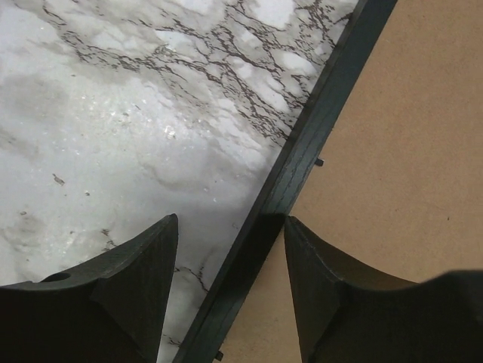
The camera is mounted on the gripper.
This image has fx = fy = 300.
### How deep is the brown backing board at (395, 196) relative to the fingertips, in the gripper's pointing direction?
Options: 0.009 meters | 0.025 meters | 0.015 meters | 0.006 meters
0.025 meters

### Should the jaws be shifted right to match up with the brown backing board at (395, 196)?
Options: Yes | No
Yes

